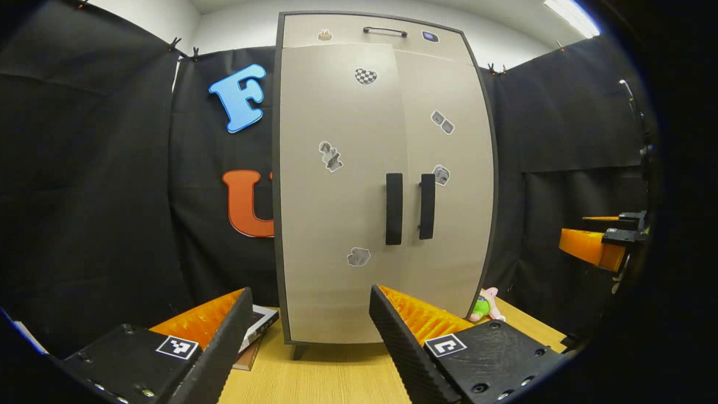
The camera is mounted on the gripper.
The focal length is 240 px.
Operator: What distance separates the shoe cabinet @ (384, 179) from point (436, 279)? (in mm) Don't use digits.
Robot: Three hundred ten millimetres
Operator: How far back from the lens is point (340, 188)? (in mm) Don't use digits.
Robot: Four hundred forty-four millimetres
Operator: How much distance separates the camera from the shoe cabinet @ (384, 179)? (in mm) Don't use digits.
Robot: Four hundred fifty-five millimetres
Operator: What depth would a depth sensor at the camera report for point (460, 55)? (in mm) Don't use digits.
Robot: Four hundred eighty-three millimetres
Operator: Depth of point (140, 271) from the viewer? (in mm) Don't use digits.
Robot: Five hundred twenty-seven millimetres
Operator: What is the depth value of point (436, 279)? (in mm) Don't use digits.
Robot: Five hundred twenty-six millimetres
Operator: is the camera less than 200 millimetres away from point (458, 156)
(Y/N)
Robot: N
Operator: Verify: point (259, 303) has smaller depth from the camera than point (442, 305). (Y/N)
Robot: N
